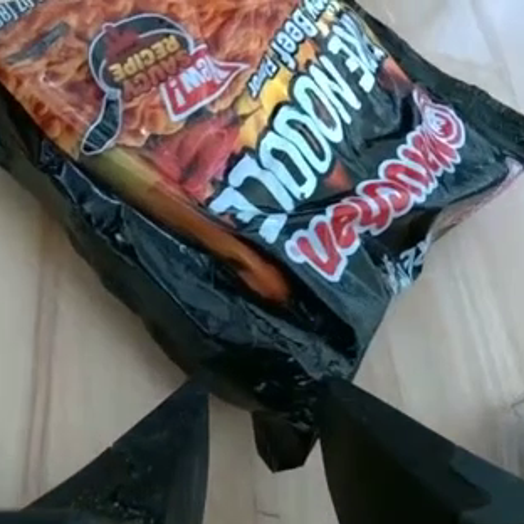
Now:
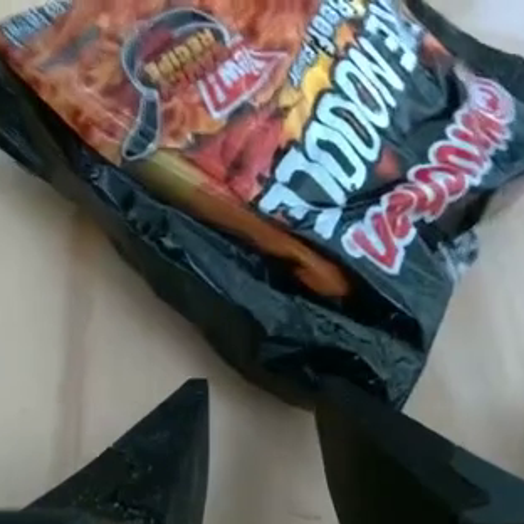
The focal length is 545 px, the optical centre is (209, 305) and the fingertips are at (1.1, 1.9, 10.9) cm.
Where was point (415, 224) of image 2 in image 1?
[360, 235]
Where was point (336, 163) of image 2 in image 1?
[288, 172]
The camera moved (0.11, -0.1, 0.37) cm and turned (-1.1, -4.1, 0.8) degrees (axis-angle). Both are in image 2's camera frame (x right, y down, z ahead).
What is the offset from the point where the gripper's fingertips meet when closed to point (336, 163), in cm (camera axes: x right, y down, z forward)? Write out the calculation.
Same point in image 1: (288, 172)
Lens distortion: small
Without the rotation = (288, 172) rotated by (1.1, 4.1, -0.8) degrees = (327, 158)
Shift in x = 327 - 336 = -9 px, too small to triangulate
Depth ~ 11.6 cm
Right of the camera = (x - centre x) * depth / focal length = (336 - 209) * 11.6 / 545 = 2.7 cm
Down from the camera = (y - centre y) * depth / focal length = (163 - 305) * 11.6 / 545 = -3.0 cm
From the fingertips = (right, down, depth) - fingertips = (2.7, -3.0, 11.6) - (1.1, 1.9, 10.9) = (1.6, -4.9, 0.7) cm
Between the fingers? no
